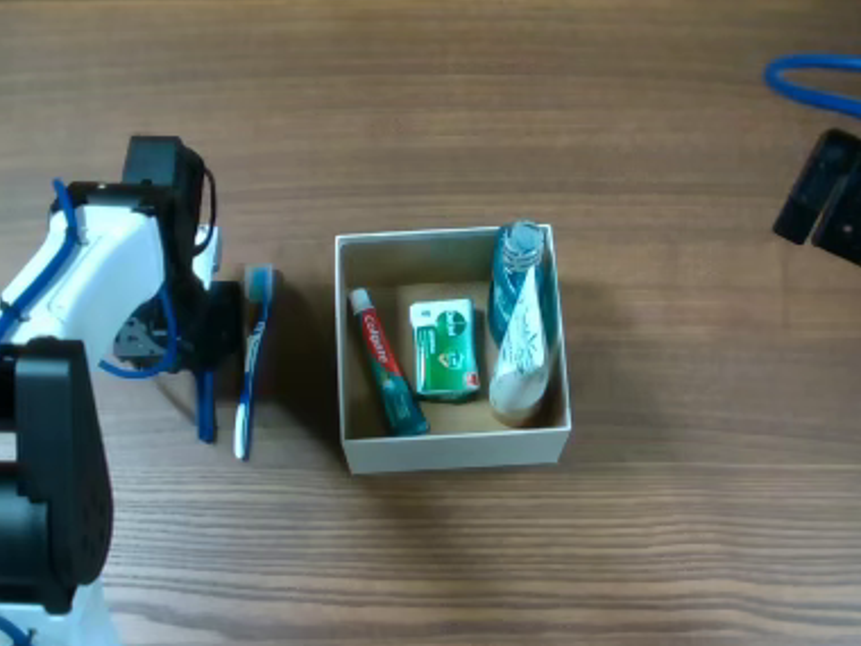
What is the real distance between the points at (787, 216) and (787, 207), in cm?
0.5
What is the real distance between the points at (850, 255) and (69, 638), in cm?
48.8
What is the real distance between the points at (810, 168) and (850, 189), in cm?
3.0
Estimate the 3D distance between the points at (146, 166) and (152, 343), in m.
0.151
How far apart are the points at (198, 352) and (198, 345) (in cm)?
0.6
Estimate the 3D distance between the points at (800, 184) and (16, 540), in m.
0.477
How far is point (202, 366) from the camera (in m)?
0.858
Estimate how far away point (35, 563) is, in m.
0.499
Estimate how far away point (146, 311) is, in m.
0.763
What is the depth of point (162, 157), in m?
0.758
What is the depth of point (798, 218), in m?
0.625
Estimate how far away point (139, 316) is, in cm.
77.7
